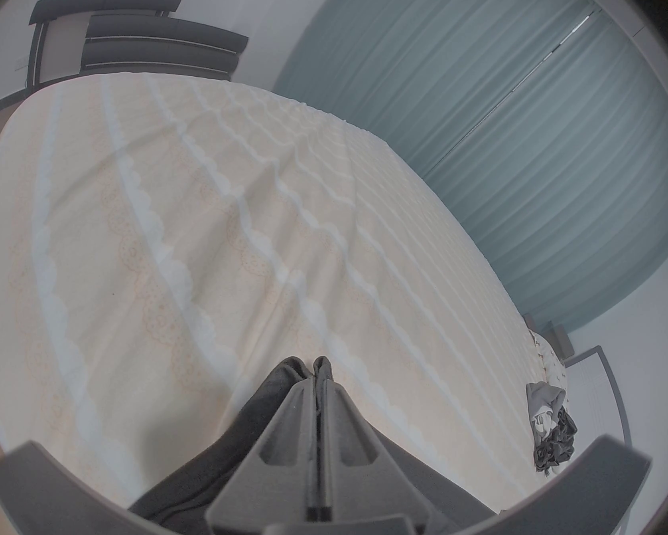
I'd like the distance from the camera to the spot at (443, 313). ~295mm.
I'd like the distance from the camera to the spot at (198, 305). ~108mm.
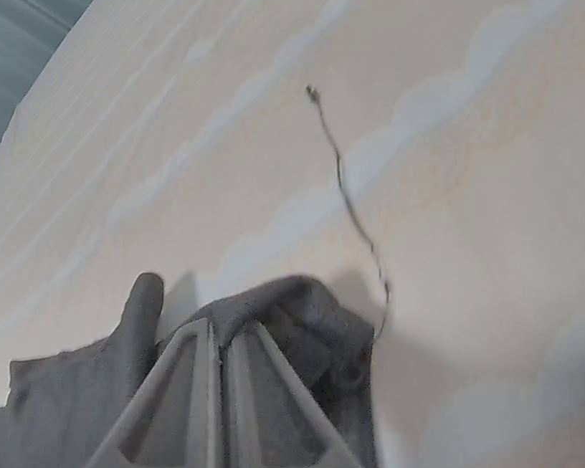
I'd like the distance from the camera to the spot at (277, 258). ~129mm.
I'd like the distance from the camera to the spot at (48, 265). ~266mm.
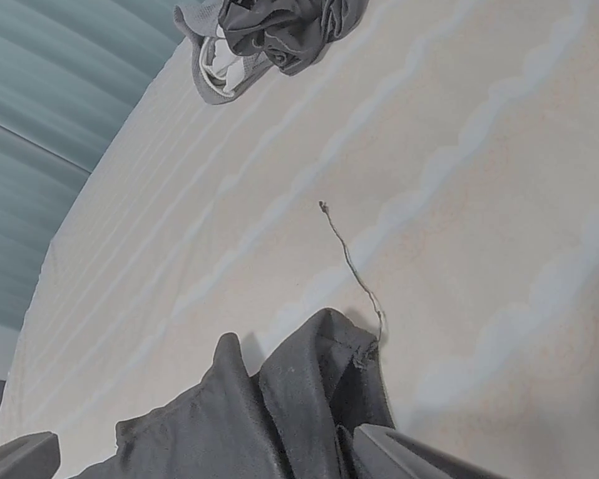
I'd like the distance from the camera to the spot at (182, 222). ~328mm.
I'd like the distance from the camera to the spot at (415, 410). ~120mm.
